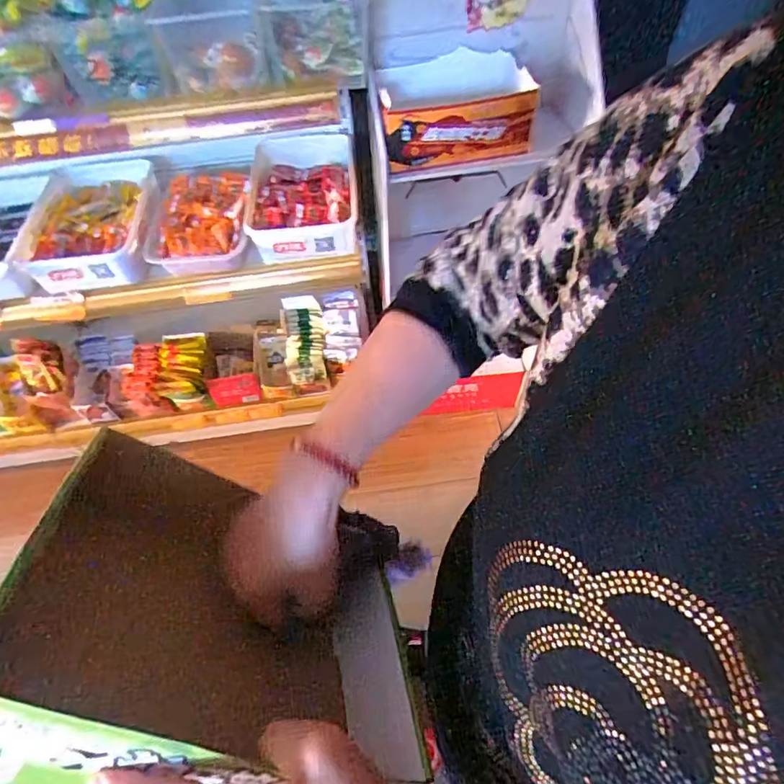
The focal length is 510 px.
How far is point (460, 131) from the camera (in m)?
0.845
